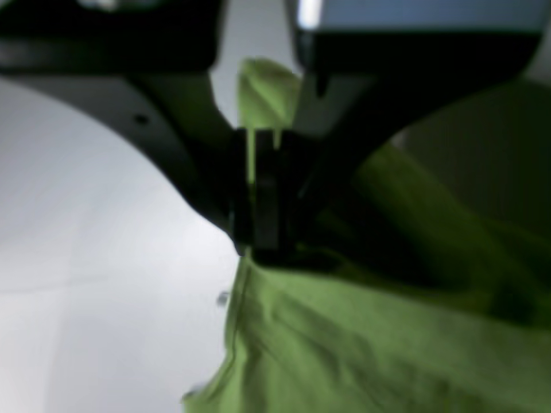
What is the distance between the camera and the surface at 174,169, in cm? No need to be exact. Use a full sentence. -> From the lens, the surface at 174,169 is about 7 centimeters away.
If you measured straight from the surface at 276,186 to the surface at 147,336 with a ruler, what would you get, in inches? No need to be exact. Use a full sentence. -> The estimated distance from the surface at 147,336 to the surface at 276,186 is 10 inches.
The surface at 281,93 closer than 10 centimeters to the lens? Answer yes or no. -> no
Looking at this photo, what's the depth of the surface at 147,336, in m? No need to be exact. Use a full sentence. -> From the viewpoint of this photo, the surface at 147,336 is 0.28 meters away.
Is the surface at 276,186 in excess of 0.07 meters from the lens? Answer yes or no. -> yes
